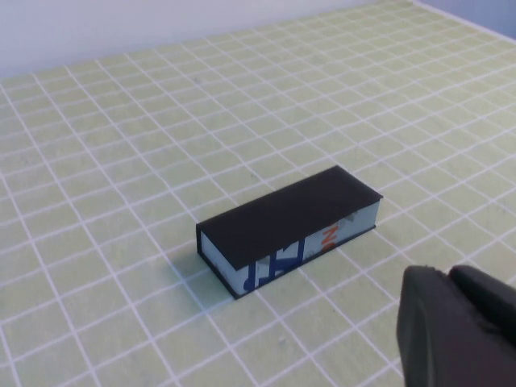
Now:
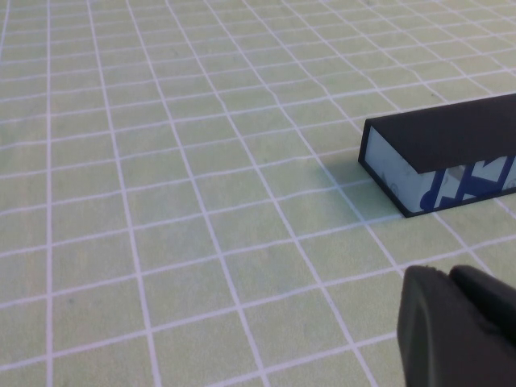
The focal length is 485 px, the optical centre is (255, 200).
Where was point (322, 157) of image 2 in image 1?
[168, 254]
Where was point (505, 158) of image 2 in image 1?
[297, 242]
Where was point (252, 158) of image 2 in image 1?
[110, 266]
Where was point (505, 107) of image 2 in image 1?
[296, 196]
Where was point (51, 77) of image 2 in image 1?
out of view
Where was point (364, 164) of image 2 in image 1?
[202, 254]
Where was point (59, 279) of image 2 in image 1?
out of view
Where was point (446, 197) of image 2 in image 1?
[262, 278]
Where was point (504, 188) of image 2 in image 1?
[303, 258]
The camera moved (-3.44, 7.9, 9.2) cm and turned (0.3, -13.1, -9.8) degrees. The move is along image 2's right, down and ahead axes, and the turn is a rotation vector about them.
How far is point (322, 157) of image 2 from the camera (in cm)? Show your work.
Same point in image 1: (168, 254)
Lens distortion: small
With the camera's turn undone = (168, 254) rotated by (-0.3, 13.1, 9.8) degrees = (271, 250)
Shift in y = 250 - 157 = 93 px
Pixels from centre = 250 - 200 = 50 px
Depth = (focal length * move down - pixels from centre * move ahead) / shift = (485 * 7.9 - 50 * 9.2) / 93 = (3831.5 - 460) / 93 = 3371.5 / 93 = 36.3 cm
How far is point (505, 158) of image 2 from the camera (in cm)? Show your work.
Same point in image 1: (297, 242)
Lens distortion: small
With the camera's turn undone = (297, 242) rotated by (-0.3, 13.1, 9.8) degrees = (404, 263)
Shift in y = 263 - 158 = 105 px
Pixels from centre = 263 - 200 = 63 px
Depth = (focal length * move down - pixels from centre * move ahead) / shift = (485 * 7.9 - 63 * 9.2) / 105 = (3831.5 - 579.6) / 105 = 3251.9 / 105 = 31.0 cm
